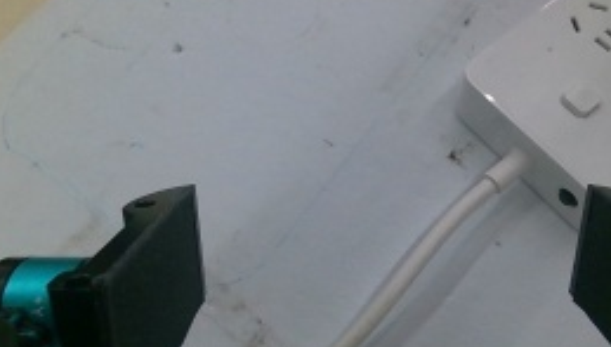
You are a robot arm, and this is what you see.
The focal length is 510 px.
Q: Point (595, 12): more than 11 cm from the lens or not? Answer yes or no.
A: Yes.
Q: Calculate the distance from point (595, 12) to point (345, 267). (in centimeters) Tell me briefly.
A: 15.1 cm or so.
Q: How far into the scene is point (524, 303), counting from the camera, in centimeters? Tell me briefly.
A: Roughly 19.6 cm.
